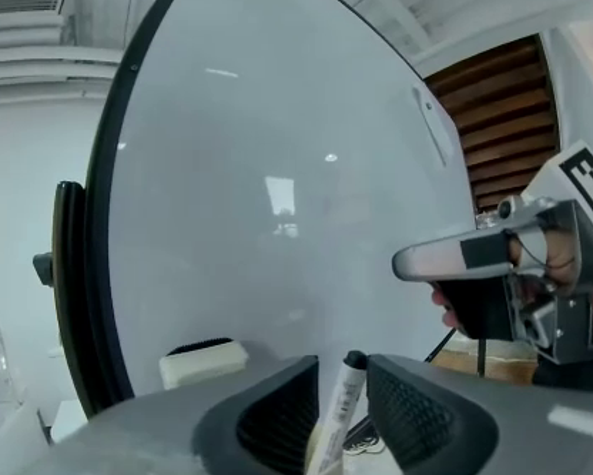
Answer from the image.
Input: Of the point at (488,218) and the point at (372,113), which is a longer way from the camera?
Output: The point at (488,218).
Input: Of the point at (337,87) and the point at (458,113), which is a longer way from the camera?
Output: The point at (458,113).
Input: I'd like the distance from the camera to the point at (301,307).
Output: 22.4 cm.
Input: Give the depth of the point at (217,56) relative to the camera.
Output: 19.6 cm.
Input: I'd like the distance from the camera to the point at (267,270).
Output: 20.8 cm.
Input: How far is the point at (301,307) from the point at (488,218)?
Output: 250.6 cm.
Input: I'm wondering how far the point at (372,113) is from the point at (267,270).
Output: 35.0 cm.
